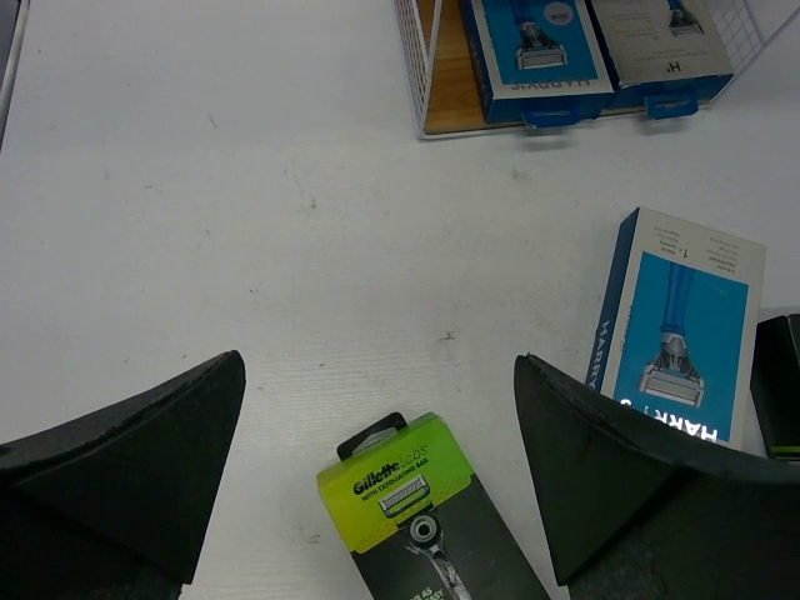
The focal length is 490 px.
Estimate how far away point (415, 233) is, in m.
0.441
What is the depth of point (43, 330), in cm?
40.2
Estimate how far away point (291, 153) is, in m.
0.460
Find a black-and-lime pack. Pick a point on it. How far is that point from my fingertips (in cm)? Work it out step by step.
Where the fingertips would meet: pixel (380, 362), depth ≈ 14.9 cm
Black-and-lime pack: pixel (420, 525), depth ≈ 32.0 cm
Forward = object depth - fingertip depth = 32.0 - 14.9 = 17.1 cm
Right of the fingertips ≈ 2.0 cm
Down from the fingertips ≈ 12.7 cm
Total distance = sqrt(forward^2 + right^2 + down^2) = sqrt(17.1^2 + 2.0^2 + 12.7^2) = 21.4 cm
